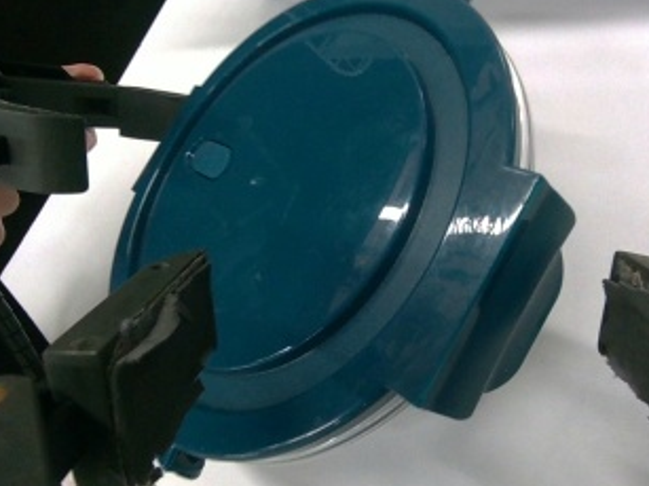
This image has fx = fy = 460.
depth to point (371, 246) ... 101 mm
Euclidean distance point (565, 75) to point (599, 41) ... 17 mm
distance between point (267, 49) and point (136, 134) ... 91 mm
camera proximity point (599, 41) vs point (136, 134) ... point (599, 41)
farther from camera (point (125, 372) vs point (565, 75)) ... point (565, 75)
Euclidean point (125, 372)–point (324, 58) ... 107 mm
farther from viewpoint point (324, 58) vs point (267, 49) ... point (267, 49)
